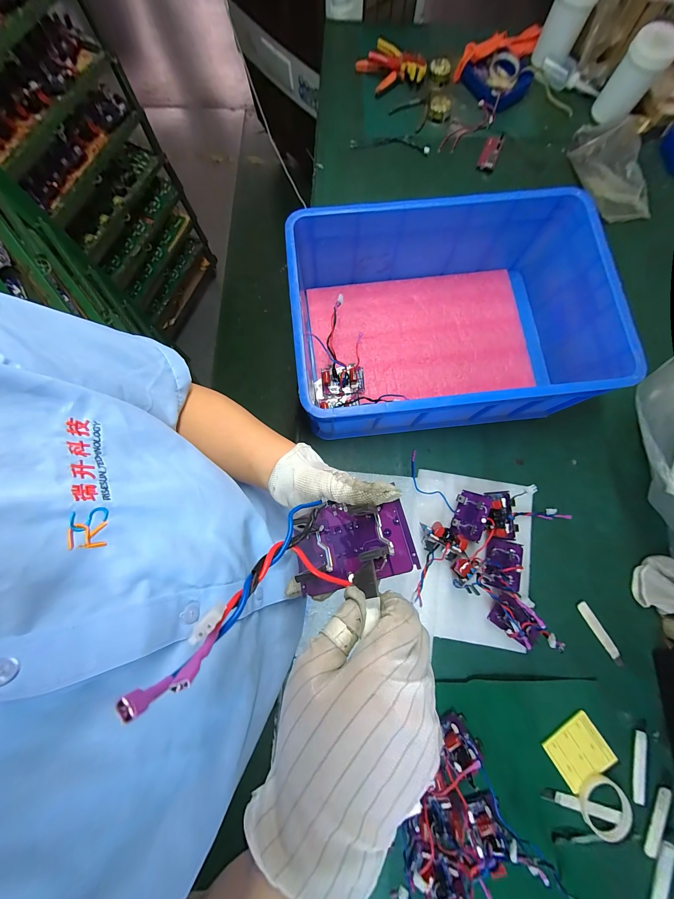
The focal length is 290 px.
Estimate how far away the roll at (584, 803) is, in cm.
53.9
